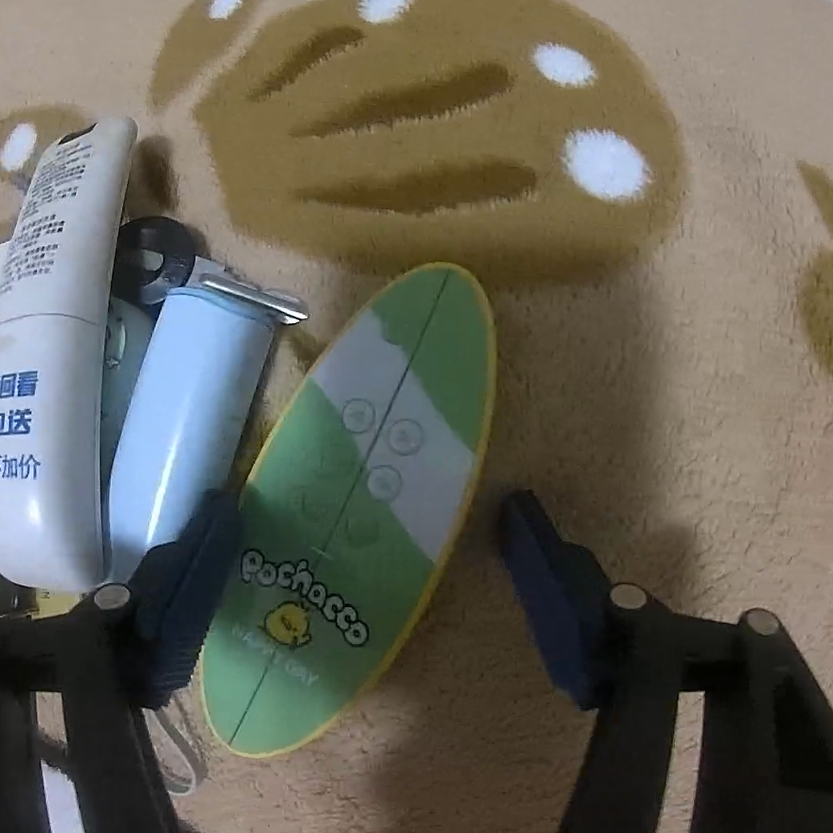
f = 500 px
To group a napkin with the light blue trimmer, which side of the photo, left or right, should it be placed on?
Options: right | left
-> left
After a quarter turn to the left, which edge would the light blue trimmer be closer to, the bottom or top?
Options: bottom | top
-> bottom
